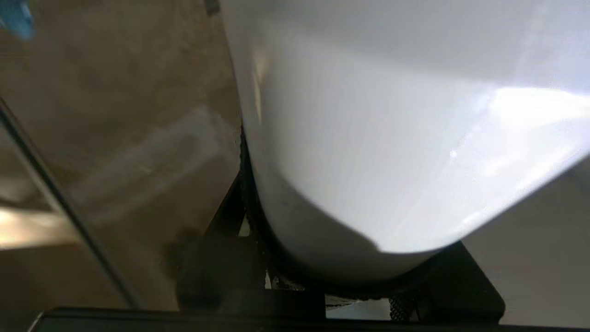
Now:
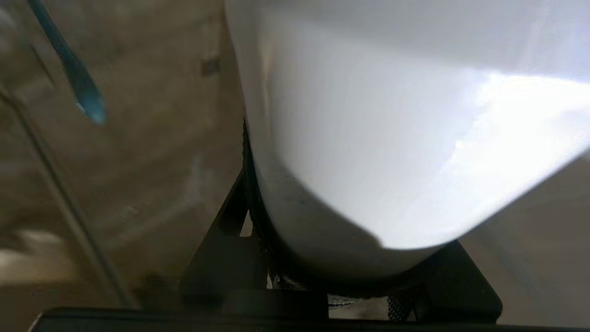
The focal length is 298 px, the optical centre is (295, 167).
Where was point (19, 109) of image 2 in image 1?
out of view
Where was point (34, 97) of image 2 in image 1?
out of view
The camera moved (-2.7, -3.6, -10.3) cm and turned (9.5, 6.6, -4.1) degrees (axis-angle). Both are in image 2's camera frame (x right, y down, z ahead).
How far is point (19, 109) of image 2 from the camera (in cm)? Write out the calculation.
Match in image 1: out of view, so can't triangulate
Depth ≈ 39.8 cm
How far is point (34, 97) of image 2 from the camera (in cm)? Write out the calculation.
Match in image 1: out of view, so can't triangulate
Depth ≈ 40.3 cm
